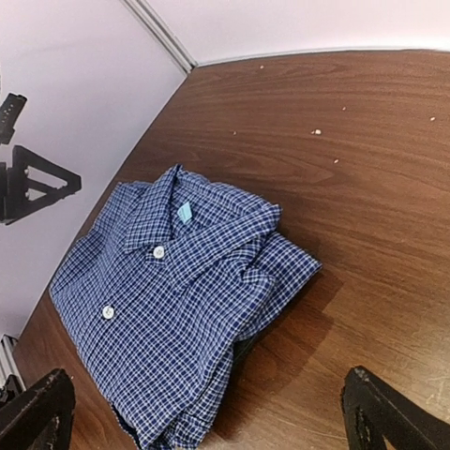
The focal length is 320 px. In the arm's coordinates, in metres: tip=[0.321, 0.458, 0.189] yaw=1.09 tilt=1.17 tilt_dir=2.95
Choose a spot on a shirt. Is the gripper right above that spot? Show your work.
Shirt: pixel (157, 292)
Going straight down, the gripper lands at: (332, 407)
Error right in the picture ≈ -0.123 m
Error up in the picture ≈ 0.111 m
Picture right, in the arm's axes = (cos(yaw), sin(yaw)) = (cos(1.09), sin(1.09)) = (0.462, 0.887)
Picture up, in the arm's axes = (-sin(yaw), cos(yaw)) = (-0.887, 0.462)
Move = error right × picture right + error up × picture up = -0.123 × (0.462, 0.887) + 0.111 × (-0.887, 0.462) = (-0.155, -0.058) m
Goal = tip + move = (0.321, 0.458) + (-0.155, -0.058) = (0.166, 0.400) m
Distance to move = √((-0.155)² + (-0.058)²) = 0.165 m
Lined up (within 0.02 m)? 0.165 ≥ 0.02, so no
